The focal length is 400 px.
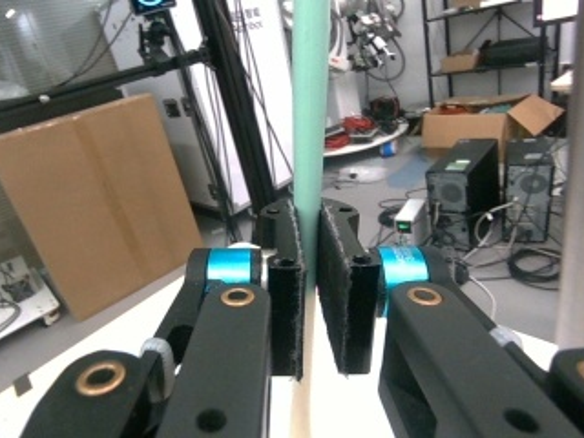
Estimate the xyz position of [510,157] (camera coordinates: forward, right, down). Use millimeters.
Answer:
(1657, 876, -247)

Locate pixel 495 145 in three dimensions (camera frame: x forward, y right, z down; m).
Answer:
(1.770, 0.875, -0.320)

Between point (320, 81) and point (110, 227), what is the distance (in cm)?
198.3

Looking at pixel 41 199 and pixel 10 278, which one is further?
pixel 10 278

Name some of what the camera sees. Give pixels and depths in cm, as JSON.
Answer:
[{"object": "teal handle", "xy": [309, 110], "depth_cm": 9.0}]

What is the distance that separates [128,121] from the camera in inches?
71.91

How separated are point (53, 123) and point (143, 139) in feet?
1.309

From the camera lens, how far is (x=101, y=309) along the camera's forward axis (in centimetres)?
190.6

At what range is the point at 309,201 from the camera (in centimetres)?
10.1

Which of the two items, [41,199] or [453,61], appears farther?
[453,61]

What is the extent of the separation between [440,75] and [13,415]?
3.250m

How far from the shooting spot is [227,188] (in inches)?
57.05

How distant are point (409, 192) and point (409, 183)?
0.466 feet

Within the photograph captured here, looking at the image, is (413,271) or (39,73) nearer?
(413,271)

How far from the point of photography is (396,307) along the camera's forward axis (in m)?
0.069

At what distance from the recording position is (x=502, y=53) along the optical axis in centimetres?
273.4

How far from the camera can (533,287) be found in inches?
58.61

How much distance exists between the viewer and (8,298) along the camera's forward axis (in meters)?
1.940
